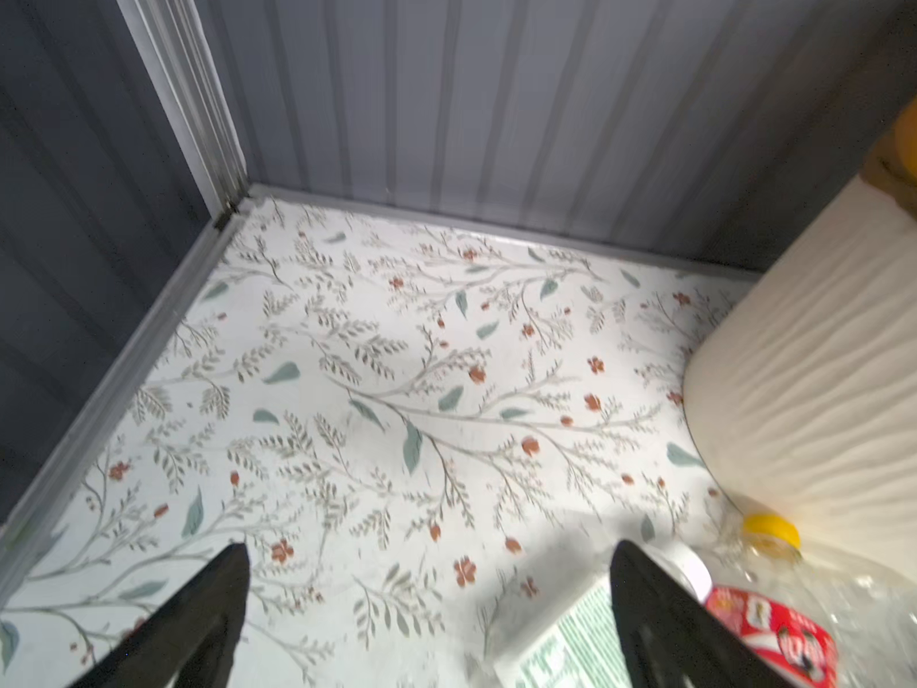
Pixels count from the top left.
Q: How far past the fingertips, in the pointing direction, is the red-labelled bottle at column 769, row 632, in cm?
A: 6.1 centimeters.
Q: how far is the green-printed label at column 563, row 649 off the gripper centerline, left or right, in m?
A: Right 0.078 meters.
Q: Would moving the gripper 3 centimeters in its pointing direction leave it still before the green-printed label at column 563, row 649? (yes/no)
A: Yes.
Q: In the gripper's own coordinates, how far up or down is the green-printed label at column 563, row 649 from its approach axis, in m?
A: Down 0.154 meters.
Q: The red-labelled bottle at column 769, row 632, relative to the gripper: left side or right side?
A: Right.
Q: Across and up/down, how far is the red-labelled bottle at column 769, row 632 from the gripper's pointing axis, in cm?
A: Right 19.1 centimeters and down 14.2 centimeters.
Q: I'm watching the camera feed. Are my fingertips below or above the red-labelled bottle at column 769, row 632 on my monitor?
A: Above.
